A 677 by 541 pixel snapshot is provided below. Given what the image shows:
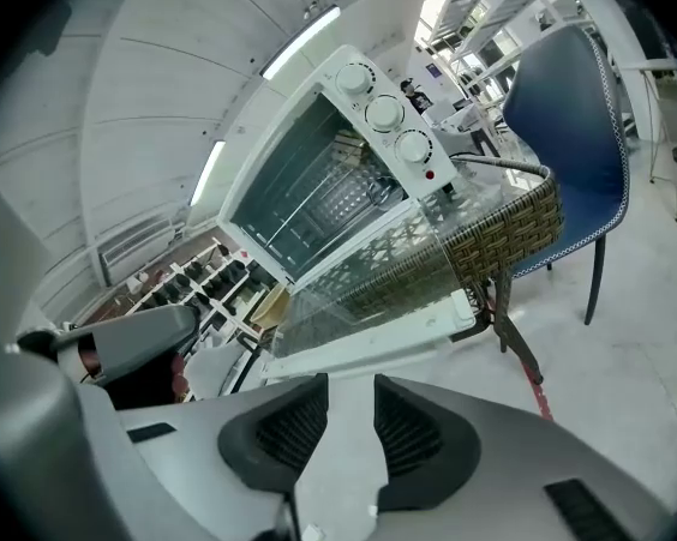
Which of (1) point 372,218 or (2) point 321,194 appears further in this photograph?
(2) point 321,194

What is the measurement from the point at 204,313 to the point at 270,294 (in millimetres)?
2605

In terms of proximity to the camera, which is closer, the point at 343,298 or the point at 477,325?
the point at 343,298

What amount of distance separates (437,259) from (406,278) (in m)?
0.040

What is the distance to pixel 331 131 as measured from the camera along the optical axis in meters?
0.350

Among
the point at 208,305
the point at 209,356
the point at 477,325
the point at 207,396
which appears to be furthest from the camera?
the point at 208,305

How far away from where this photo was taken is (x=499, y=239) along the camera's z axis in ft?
0.457

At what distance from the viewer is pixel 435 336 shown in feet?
0.358

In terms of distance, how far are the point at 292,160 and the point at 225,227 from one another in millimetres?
208

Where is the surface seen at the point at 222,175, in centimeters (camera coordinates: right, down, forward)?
(-235.9, -195.5, 320.5)

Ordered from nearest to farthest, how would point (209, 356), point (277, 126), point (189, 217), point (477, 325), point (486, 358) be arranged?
point (277, 126), point (477, 325), point (486, 358), point (209, 356), point (189, 217)

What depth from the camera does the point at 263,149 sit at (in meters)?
0.268

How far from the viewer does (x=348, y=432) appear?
730mm

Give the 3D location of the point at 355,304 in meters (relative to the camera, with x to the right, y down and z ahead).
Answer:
(0.023, 0.045, 0.237)

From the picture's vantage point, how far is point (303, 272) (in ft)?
1.477

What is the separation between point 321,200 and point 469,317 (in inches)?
20.94

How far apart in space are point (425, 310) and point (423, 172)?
0.675 feet

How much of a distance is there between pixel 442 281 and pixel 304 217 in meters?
0.497

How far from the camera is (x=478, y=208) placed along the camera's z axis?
0.177 meters

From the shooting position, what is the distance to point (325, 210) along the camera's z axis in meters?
0.562

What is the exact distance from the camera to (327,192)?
1.734ft

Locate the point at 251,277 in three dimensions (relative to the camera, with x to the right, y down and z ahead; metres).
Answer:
(-1.684, 0.122, 3.353)

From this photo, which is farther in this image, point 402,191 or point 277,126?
point 402,191
